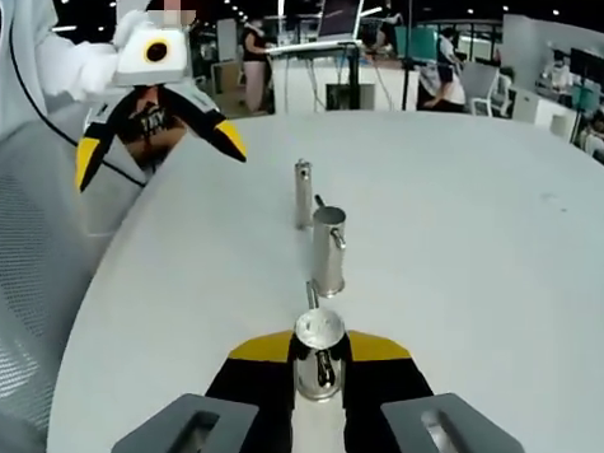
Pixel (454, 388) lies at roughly 0.122 m from the camera.
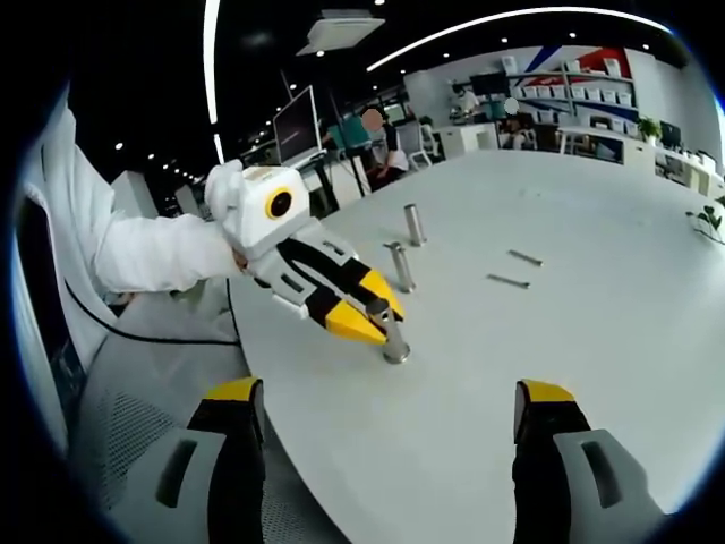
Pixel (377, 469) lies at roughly 0.133 m from the camera.
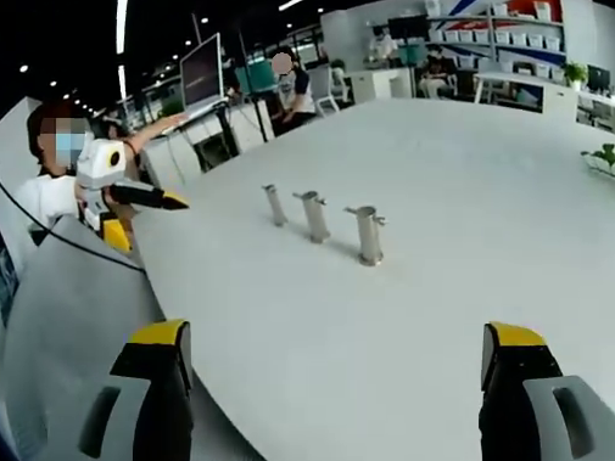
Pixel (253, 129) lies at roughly 2.141 m from the camera.
